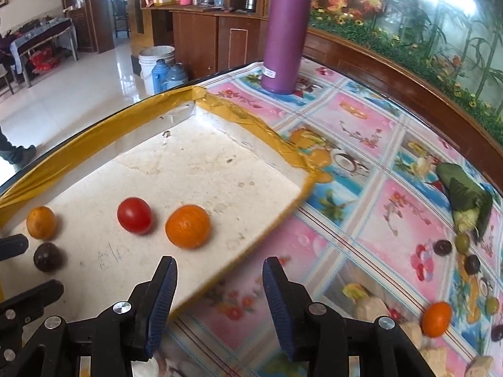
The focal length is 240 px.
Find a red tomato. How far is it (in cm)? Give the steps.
Pixel: (134, 214)
Endpoints: (124, 199), (147, 233)
Span in pixels = √((147 - 124)² + (233 - 199)²) = 41 px
True span ≈ 3.4 cm
Distance = focal length × true span / span in pixels = 240 × 3.4 / 41 = 19.9 cm
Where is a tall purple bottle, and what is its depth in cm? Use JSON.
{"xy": [283, 32], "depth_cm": 28.5}
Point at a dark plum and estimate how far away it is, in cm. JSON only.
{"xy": [47, 256], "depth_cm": 16.4}
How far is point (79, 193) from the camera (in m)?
0.225
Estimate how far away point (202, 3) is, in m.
1.208
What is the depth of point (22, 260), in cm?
17.4
